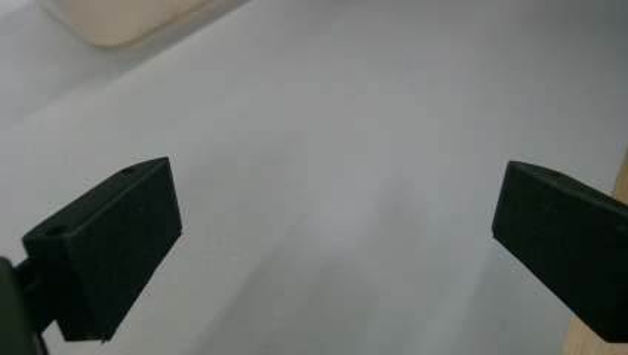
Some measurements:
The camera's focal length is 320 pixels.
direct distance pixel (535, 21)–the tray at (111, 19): 287 millimeters
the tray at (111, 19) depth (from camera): 199 millimeters
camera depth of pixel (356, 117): 183 millimeters
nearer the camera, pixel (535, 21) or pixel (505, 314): pixel (505, 314)
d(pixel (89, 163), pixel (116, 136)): 20 millimeters
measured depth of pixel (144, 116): 187 millimeters
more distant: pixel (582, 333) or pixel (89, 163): pixel (89, 163)
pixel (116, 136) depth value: 178 millimeters
